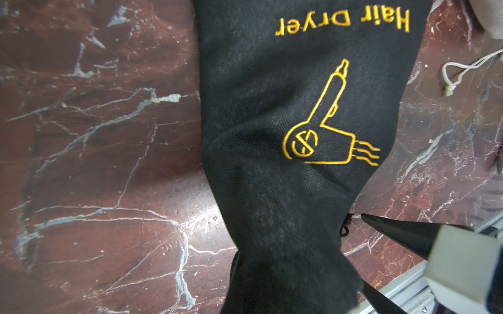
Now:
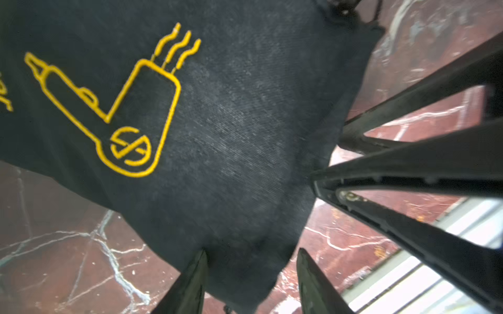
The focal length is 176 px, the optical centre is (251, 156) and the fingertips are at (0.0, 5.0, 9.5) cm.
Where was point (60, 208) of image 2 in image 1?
[167, 191]
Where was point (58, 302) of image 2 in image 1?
[94, 287]
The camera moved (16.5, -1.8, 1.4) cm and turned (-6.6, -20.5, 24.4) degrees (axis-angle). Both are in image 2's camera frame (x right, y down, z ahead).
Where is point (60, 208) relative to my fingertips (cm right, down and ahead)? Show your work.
Same point in image 1: (167, 191)
Lens distortion: small
Corrected for the turn = (167, 191) rotated by (6.6, 20.5, -24.4) degrees = (250, 184)
Disparity in x = 250 - 60 = 190 px
Pixels from centre = 250 - 251 = -1 px
Depth = (focal length · move right - pixels from centre · move ahead) / disparity = (176 · 16.5 - (-1) · 1.4) / 190 = (2904 - (-1.4)) / 190 = 2905.4 / 190 = 15.3 cm
Right of the camera ≈ -16.6 cm
Down from the camera ≈ 4.3 cm
Offset = (right, down, depth) - fingertips = (-16.6, 4.3, 15.3) - (0.0, 5.0, 9.5) = (-16.6, -0.7, 5.8) cm
Would the fingertips close on that exact spot? no
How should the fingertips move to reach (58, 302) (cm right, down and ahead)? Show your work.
Same point in image 1: (94, 287)
Lens distortion: small
Corrected for the turn = (94, 287) rotated by (6.6, 20.5, -24.4) degrees = (233, 270)
Disparity in x = 233 - 58 = 175 px
Pixels from centre = 233 - 251 = -18 px
Depth = (focal length · move right - pixels from centre · move ahead) / disparity = (176 · 16.5 - (-18) · 1.4) / 175 = (2904 - (-25.2)) / 175 = 2929.2 / 175 = 16.7 cm
Right of the camera ≈ -18.4 cm
Down from the camera ≈ 13.0 cm
Offset = (right, down, depth) - fingertips = (-18.4, 13.0, 16.7) - (0.0, 5.0, 9.5) = (-18.4, 8.0, 7.2) cm
Would the fingertips close on that exact spot? no
